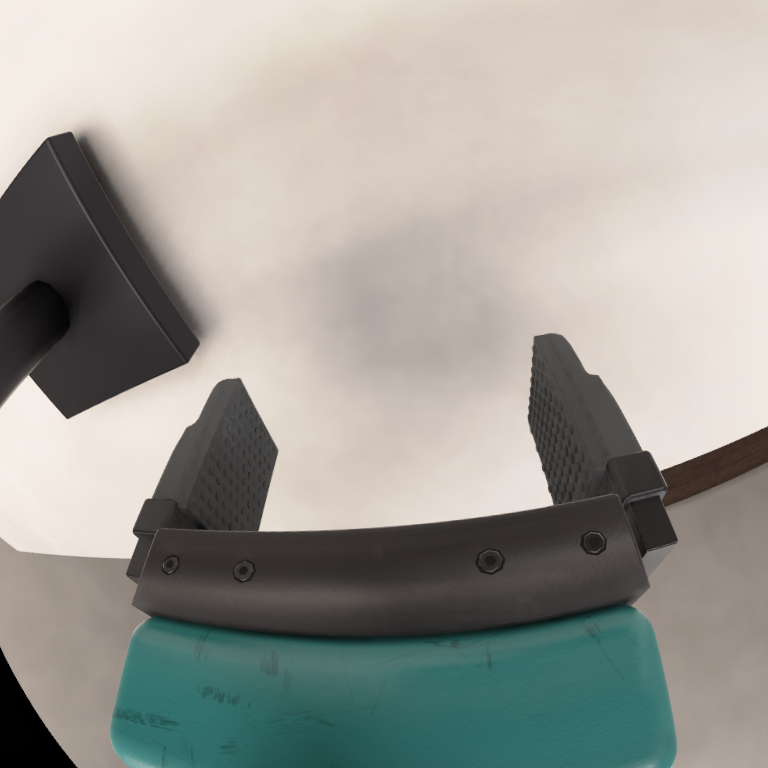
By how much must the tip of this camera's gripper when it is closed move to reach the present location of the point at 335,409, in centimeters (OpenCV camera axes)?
(-3.0, 0.9, 9.5)

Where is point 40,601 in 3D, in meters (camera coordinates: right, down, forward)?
(-1.566, 0.992, 1.098)

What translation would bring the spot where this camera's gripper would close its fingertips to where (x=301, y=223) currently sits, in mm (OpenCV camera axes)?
(-38, -75, 26)

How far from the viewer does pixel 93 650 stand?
4.064 feet

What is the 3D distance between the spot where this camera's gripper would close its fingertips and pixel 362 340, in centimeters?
7.1

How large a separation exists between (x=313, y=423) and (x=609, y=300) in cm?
18.2

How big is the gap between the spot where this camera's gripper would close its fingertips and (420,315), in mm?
68

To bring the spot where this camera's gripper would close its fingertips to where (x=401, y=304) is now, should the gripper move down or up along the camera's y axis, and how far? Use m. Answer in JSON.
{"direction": "up", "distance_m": 0.043}

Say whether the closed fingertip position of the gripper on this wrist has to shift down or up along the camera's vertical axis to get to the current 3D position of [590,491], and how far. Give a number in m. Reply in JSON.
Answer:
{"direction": "down", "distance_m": 0.019}

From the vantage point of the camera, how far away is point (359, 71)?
0.115m

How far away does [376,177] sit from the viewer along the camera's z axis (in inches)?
5.67

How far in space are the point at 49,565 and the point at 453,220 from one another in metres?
2.136

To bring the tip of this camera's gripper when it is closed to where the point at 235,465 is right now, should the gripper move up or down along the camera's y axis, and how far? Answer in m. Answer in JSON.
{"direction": "down", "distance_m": 0.020}

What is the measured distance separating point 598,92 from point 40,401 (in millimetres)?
408

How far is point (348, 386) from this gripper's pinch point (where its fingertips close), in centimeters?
8.7

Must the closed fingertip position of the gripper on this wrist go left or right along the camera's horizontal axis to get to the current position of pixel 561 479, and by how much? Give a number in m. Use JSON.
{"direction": "right", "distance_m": 0.047}

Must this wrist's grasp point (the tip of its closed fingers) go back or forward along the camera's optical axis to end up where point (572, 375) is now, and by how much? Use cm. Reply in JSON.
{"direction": "back", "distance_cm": 3.6}

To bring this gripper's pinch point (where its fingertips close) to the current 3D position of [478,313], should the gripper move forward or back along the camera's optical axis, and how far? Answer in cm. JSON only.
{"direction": "forward", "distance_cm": 5.3}

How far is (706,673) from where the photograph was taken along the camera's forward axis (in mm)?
983

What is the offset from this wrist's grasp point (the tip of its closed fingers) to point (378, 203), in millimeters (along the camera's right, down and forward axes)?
(-4, -80, 20)
